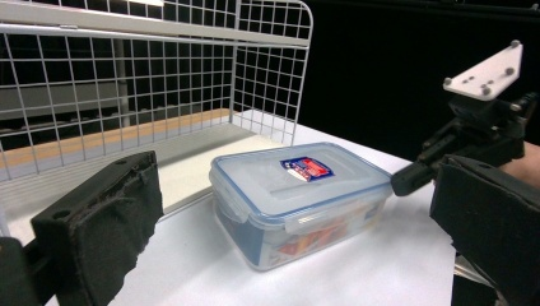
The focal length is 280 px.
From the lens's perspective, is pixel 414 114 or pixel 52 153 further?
pixel 414 114

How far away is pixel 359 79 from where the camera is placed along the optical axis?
114.2 cm

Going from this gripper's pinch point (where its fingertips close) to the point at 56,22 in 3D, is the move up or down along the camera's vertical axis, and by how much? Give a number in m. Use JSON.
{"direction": "up", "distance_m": 0.090}

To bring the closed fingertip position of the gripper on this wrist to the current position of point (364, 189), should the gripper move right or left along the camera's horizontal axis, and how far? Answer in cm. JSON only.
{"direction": "right", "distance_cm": 8.9}

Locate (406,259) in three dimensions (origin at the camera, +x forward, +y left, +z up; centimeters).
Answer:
(29.7, -14.8, -11.5)

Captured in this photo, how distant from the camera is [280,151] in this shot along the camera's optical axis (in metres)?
0.345

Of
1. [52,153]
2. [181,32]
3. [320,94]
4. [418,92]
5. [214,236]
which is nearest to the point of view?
[181,32]

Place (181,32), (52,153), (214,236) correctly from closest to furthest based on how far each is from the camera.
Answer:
(181,32)
(214,236)
(52,153)

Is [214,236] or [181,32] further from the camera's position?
[214,236]

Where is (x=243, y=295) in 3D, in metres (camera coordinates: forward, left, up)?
(0.233, 0.022, -0.120)

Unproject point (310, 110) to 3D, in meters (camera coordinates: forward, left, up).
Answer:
(1.301, -0.188, 0.202)

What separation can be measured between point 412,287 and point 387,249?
50mm

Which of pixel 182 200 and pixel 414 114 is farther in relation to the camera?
pixel 414 114

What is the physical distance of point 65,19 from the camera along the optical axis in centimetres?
17.7

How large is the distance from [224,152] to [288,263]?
0.227 metres

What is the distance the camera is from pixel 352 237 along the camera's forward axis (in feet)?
1.047

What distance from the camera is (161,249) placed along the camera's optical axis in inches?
10.47

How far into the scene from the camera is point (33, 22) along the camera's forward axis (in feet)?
0.543

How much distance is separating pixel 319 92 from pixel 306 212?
1.080 metres

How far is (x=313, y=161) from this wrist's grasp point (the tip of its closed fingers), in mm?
220

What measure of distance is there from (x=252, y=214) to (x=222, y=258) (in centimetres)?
6.9

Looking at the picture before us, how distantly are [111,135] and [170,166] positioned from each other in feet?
0.527

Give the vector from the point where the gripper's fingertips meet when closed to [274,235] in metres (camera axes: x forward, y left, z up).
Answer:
(0.124, 0.006, -0.063)

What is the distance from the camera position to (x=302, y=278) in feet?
0.843

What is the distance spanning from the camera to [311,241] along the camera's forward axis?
273mm

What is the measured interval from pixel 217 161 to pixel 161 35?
0.440ft

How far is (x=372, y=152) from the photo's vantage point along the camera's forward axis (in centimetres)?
57.1
